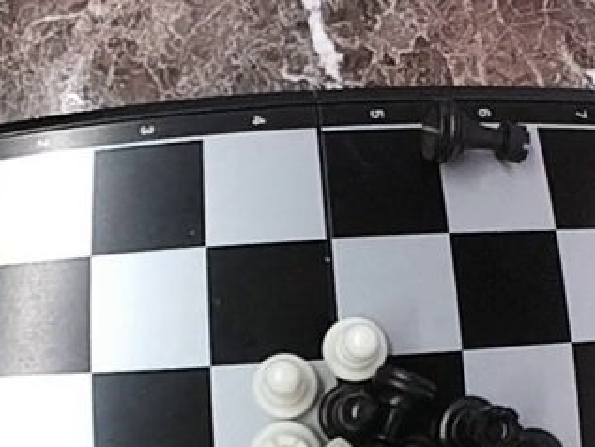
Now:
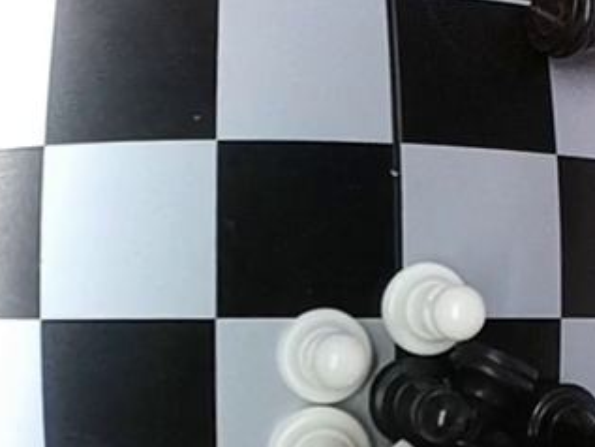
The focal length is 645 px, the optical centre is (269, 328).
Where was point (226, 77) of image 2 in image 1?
[210, 204]
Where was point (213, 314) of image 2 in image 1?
[208, 363]
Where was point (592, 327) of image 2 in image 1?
[489, 355]
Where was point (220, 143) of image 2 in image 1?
[208, 249]
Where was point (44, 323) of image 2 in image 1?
[93, 375]
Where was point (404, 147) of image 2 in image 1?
[334, 241]
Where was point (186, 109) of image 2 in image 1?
[185, 227]
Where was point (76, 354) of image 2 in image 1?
[116, 395]
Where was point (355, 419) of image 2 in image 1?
[309, 429]
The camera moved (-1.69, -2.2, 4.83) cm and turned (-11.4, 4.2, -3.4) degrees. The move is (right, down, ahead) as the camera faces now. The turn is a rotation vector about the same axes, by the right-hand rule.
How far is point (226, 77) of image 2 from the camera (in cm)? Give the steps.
In image 1: (210, 204)
Lens distortion: too large to triangulate
Depth ≈ 11.0 cm
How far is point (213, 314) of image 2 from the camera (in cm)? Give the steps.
In image 1: (208, 363)
Lens distortion: small
Without the rotation = (208, 363) rotated by (11.4, -4.2, 3.4) degrees = (161, 228)
Parallax in y = 228 − 314 = -86 px
Pixels from centre = 228 − 328 = -100 px
Depth = (focal length × move down − pixels from centre × move ahead) / parallax = (645 × (-2.2) − (-100) × 4.83) / (-86) = (-1419 − (-483)) / (-86) = -936 / (-86) = 10.9 cm
